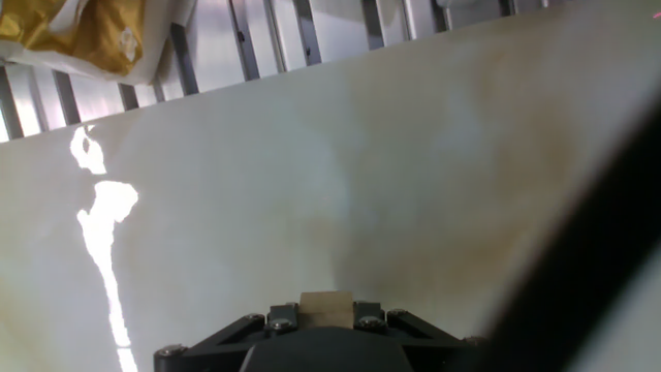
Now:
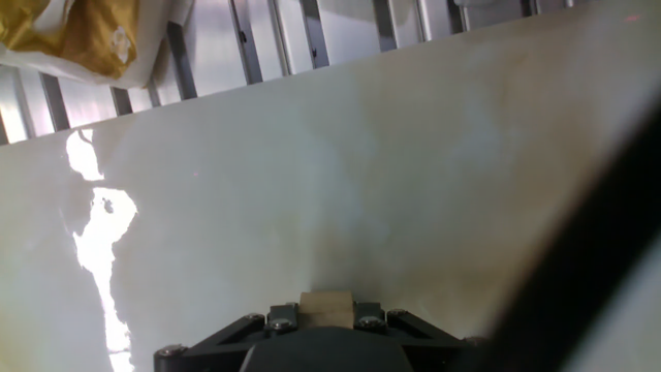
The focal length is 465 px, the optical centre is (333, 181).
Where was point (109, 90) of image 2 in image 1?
[117, 86]
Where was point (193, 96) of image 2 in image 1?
[195, 92]
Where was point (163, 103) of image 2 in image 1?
[167, 99]
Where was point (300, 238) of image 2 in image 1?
[295, 224]
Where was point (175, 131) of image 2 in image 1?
[178, 125]
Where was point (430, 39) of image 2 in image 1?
[415, 38]
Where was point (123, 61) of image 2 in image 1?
[130, 59]
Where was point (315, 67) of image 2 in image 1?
[308, 65]
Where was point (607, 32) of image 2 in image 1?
[581, 31]
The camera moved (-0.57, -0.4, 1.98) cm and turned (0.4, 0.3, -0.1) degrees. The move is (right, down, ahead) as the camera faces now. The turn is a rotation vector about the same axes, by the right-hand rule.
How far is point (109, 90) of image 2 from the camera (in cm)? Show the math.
In image 1: (117, 86)
Lens distortion: small
Without the rotation = (117, 86) rotated by (-0.4, -0.3, 0.1) degrees = (115, 89)
Shift in x = 115 - 109 = 6 px, too small to triangulate
Depth by eye ≈ 27.5 cm
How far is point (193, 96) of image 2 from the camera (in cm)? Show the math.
In image 1: (195, 92)
Lens distortion: small
Without the rotation = (195, 92) rotated by (-0.4, -0.3, 0.1) degrees = (193, 95)
Shift in y = 95 - 96 = -1 px, too small to triangulate
Depth by eye ≈ 27.4 cm
